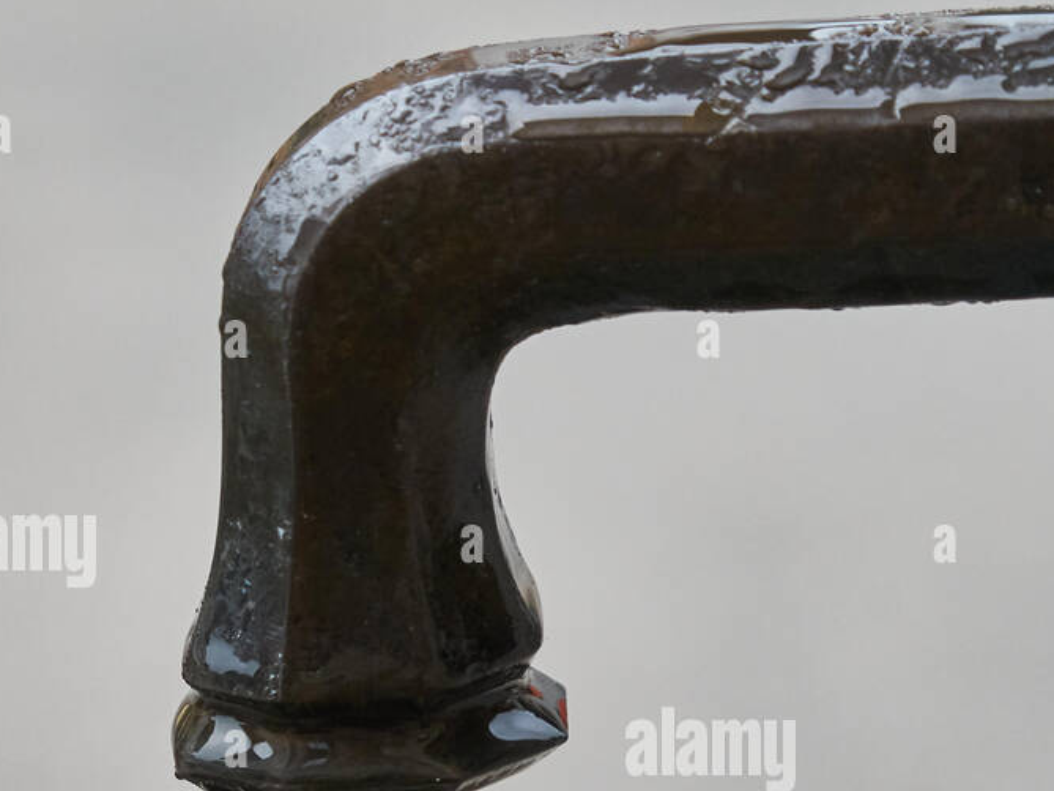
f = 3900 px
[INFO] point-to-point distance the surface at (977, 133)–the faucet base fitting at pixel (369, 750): 7 centimeters
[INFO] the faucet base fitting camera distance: 32 centimeters
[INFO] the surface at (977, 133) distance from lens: 29 centimeters
